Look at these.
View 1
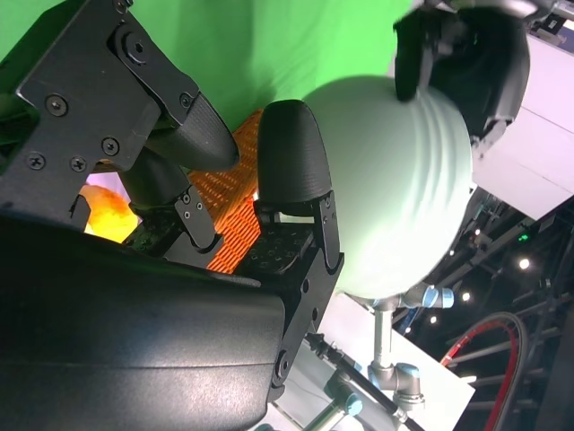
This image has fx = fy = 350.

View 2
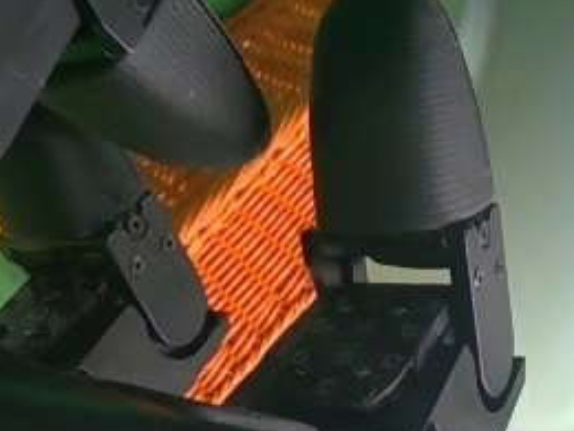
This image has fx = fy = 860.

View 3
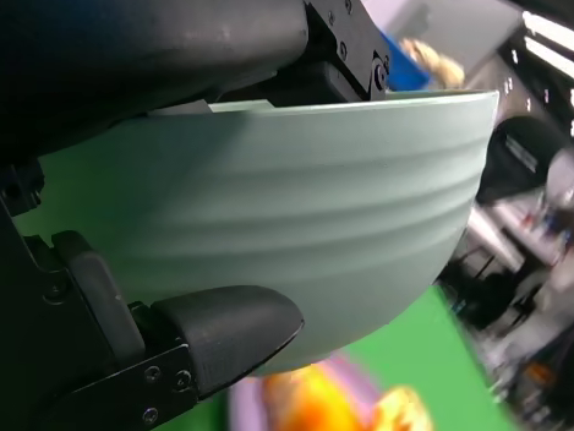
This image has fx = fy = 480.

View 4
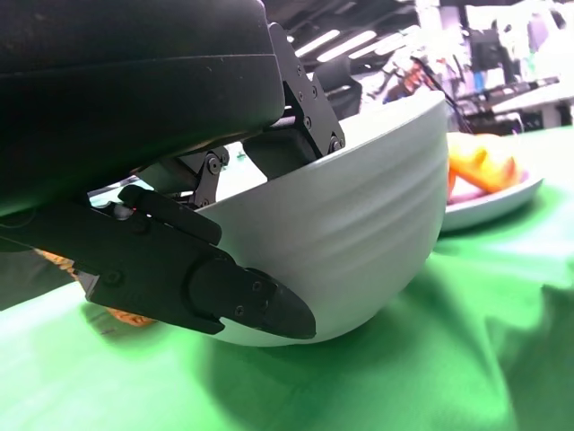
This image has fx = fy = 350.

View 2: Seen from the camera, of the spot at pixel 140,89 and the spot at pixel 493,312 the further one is the spot at pixel 493,312.
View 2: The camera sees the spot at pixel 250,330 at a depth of 1.7 ft.
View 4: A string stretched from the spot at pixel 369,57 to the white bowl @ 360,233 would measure 17.9 ft.
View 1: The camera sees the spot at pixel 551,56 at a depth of 6.6 ft.
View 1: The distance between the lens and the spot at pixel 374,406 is 5.4 ft.
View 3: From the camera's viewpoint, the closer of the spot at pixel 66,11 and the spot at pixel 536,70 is the spot at pixel 66,11.
